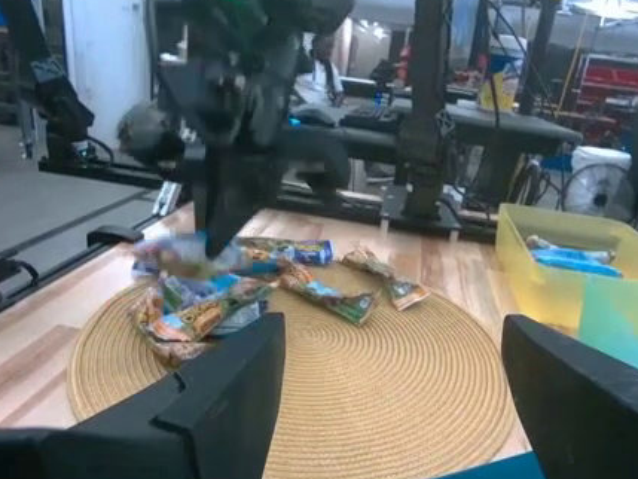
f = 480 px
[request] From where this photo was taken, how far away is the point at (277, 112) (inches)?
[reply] 14.6in
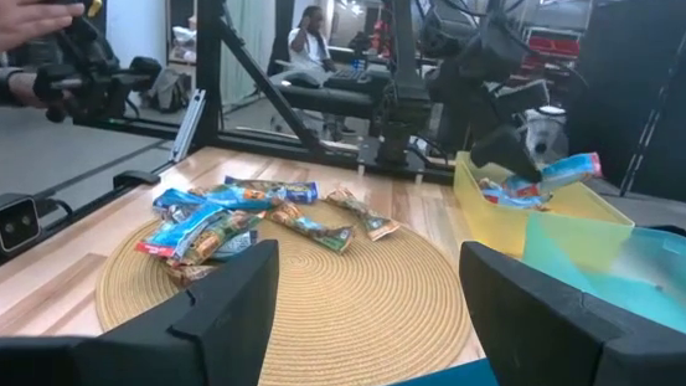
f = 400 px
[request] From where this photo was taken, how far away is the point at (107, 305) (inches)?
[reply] 12.8in
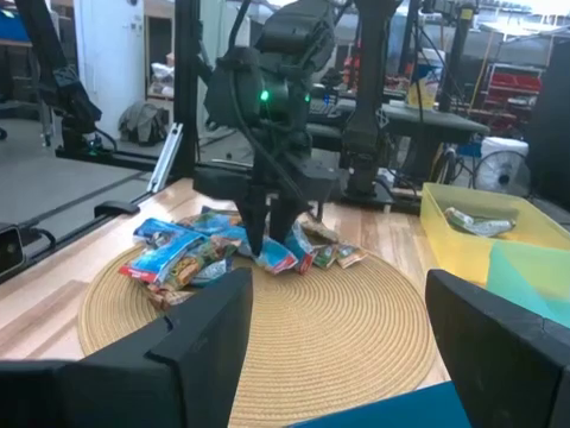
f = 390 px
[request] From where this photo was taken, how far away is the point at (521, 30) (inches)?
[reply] 179.6in
